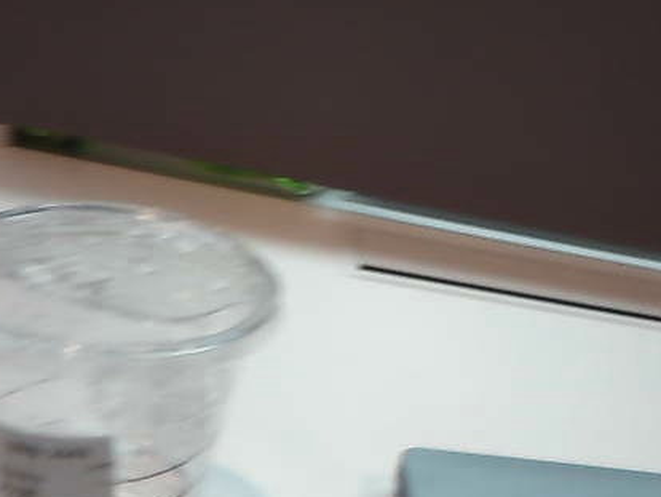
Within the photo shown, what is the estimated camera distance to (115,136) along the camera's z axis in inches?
26.08

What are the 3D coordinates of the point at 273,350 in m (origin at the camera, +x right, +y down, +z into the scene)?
(-0.033, 0.060, 0.423)

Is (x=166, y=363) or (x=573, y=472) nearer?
(x=166, y=363)

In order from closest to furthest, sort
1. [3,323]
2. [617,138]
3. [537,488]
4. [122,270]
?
[3,323]
[122,270]
[537,488]
[617,138]

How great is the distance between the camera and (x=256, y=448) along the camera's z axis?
338 mm

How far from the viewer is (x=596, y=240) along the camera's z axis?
0.69 m

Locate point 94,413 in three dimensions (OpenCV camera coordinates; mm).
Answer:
(-58, 41, 184)

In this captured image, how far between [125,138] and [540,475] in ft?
1.58

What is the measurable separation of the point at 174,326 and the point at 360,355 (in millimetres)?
259

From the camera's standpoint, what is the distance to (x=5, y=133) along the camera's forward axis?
66.6cm

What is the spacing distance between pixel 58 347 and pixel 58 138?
0.54 m

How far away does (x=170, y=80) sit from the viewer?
0.64 meters

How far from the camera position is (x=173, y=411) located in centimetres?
19.6

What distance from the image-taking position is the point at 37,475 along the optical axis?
0.622ft

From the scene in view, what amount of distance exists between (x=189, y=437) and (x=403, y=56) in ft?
1.59

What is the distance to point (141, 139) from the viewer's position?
26.11 inches

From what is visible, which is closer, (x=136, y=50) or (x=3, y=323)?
(x=3, y=323)

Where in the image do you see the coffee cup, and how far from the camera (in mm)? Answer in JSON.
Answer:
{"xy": [88, 430], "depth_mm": 186}
